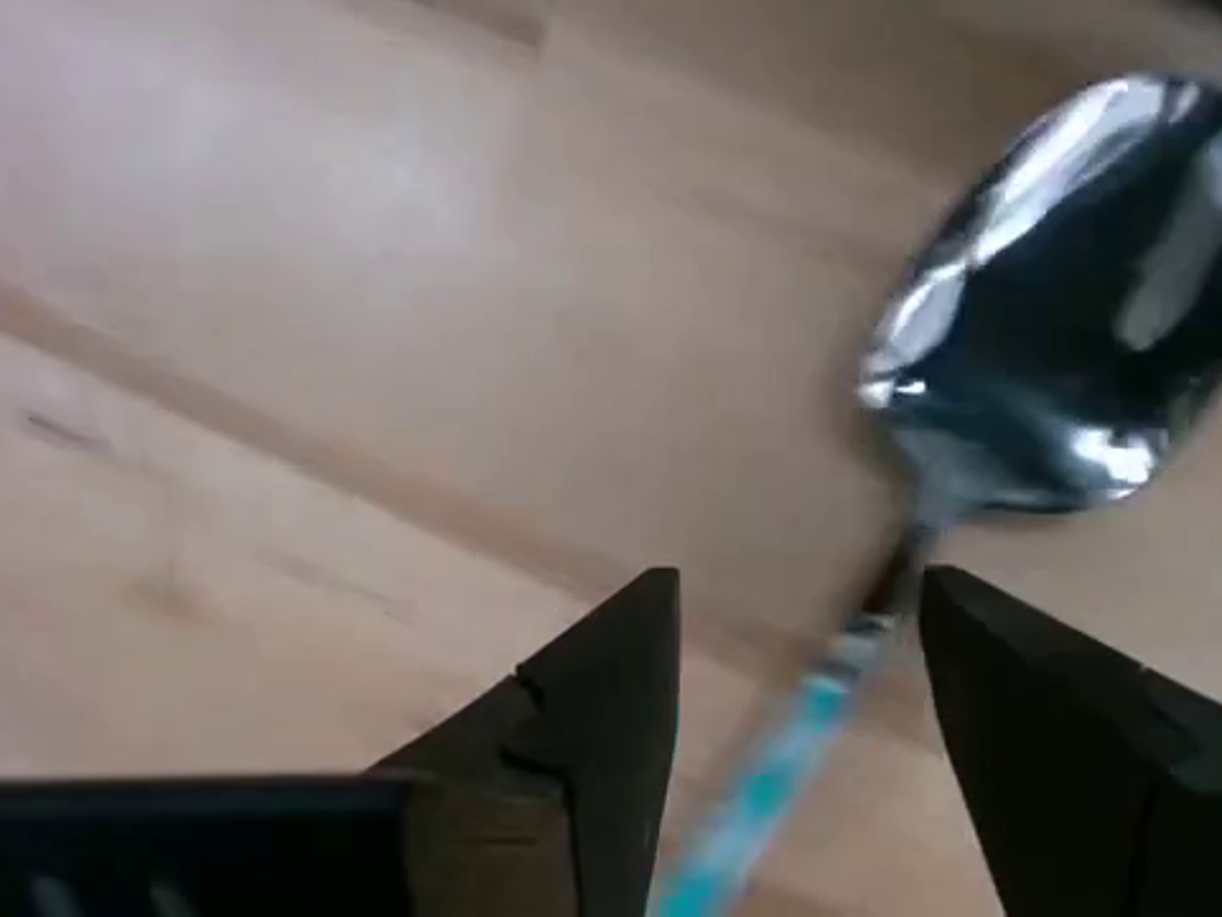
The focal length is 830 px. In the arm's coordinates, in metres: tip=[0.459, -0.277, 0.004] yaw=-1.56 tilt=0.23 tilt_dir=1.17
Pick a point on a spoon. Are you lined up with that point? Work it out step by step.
Spoon: at (1108, 268)
Going straight down, the gripper lands at: (818, 589)
Error right in the picture ≈ 0.030 m
Error up in the picture ≈ 0.043 m
Picture right, in the arm's axes = (cos(yaw), sin(yaw)) = (cos(-1.56), sin(-1.56)) = (0.011, -1.000)
Picture up, in the arm's axes = (-sin(yaw), cos(yaw)) = (1.000, 0.011)
Move = error right × picture right + error up × picture up = 0.030 × (0.011, -1.000) + 0.043 × (1.000, 0.011) = (0.043, -0.030) m
Goal = tip + move = (0.459, -0.277) + (0.043, -0.030) = (0.502, -0.307) m
Length of the move = √(0.043² + (-0.030)²) = 0.052 m
Lined up (within 0.02 m)? 0.052 ≥ 0.02, so no
